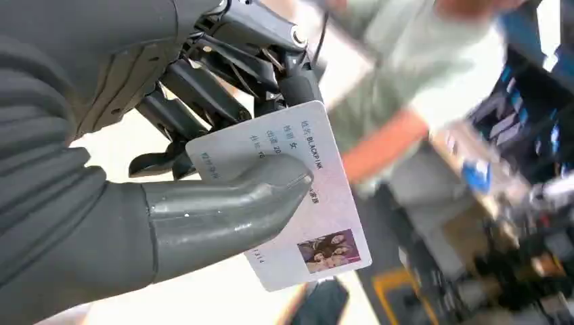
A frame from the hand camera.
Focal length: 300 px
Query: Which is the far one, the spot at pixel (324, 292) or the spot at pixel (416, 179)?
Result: spot at pixel (416, 179)
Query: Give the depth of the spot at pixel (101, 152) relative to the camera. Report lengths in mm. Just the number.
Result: 329
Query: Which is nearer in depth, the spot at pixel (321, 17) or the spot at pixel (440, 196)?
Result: spot at pixel (321, 17)
